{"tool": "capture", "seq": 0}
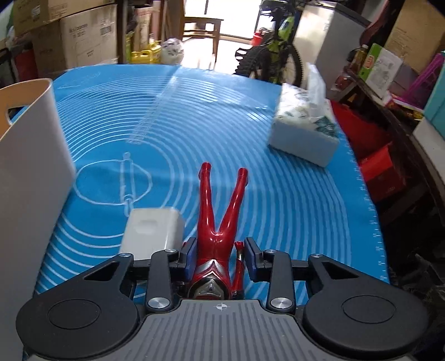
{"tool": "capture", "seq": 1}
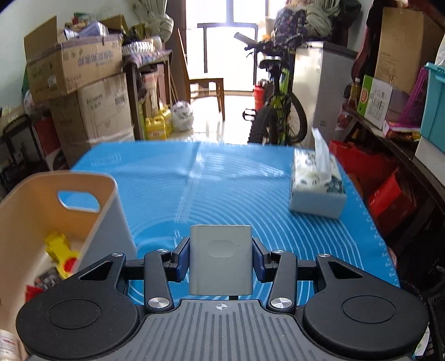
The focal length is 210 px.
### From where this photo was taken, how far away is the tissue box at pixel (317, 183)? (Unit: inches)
12.0

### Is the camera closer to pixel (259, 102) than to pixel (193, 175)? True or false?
False

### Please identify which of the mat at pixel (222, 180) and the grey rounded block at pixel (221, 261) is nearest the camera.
grey rounded block

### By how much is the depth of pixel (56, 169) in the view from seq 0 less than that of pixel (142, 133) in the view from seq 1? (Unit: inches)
46.4

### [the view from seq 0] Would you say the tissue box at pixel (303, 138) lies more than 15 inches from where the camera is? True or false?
False

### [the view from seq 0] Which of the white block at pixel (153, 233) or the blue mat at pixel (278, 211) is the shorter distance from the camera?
white block

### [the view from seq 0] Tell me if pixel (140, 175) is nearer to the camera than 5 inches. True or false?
False

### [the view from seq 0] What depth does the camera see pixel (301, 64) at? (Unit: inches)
41.4

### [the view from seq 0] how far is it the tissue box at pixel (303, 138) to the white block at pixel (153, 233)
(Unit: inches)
8.4

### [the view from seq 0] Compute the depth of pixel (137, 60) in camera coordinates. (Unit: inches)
43.3

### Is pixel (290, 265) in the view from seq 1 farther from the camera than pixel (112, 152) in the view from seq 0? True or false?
False

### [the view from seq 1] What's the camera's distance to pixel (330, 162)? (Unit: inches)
11.5

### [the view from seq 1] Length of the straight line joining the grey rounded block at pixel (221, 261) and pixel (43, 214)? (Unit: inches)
12.5

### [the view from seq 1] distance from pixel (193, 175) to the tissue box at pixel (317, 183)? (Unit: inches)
9.3

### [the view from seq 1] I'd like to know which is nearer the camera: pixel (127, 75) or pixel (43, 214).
pixel (43, 214)

